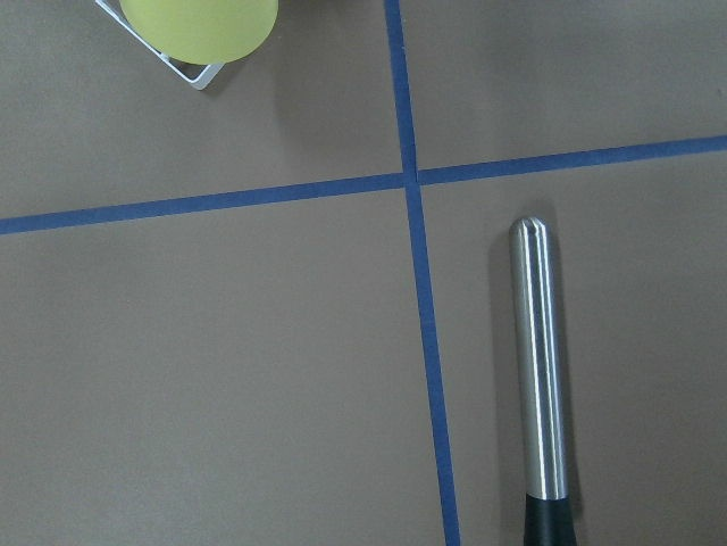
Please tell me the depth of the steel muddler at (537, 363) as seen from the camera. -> 13.0 inches
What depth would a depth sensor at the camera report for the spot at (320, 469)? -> 13.7 inches
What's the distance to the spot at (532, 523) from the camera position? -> 13.2 inches
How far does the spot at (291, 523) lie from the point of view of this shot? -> 13.7 inches
